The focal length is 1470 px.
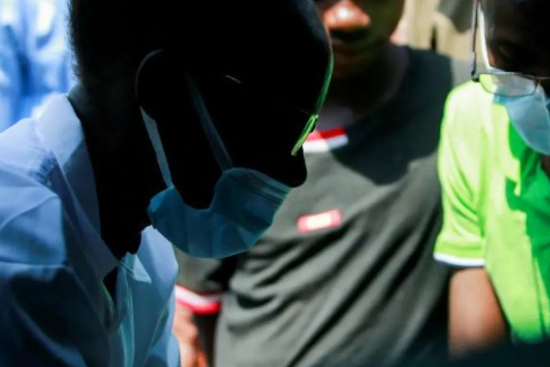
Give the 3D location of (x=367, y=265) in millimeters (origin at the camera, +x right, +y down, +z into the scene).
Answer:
(199, 177, 3173)

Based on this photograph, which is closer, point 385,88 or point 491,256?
point 491,256

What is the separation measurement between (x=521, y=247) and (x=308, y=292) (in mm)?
611

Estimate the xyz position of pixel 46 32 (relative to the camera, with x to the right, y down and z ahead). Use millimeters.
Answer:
(-568, -377, 3703)

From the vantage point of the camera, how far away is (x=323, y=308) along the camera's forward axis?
319cm

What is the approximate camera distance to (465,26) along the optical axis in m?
3.74

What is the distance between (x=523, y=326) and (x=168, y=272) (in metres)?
0.67

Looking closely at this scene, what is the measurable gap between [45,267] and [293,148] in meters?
0.48

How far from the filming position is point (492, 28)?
276 centimetres

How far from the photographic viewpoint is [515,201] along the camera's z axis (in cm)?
280

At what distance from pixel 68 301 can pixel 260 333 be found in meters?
1.35

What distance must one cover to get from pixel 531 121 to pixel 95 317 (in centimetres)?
103

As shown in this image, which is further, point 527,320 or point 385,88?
point 385,88

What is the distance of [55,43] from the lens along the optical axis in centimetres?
370

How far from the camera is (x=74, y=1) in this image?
2.15 m

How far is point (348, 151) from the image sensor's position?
3.28m

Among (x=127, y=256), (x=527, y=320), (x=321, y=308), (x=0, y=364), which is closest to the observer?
(x=0, y=364)

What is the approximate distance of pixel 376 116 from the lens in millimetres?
3313

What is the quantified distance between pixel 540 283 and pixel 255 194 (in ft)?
2.36

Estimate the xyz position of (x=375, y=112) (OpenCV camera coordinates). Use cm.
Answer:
(23, -16, 332)

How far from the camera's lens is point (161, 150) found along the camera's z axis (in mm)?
2138

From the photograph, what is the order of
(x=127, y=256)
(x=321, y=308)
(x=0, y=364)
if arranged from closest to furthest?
(x=0, y=364) < (x=127, y=256) < (x=321, y=308)

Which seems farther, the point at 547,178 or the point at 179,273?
the point at 179,273
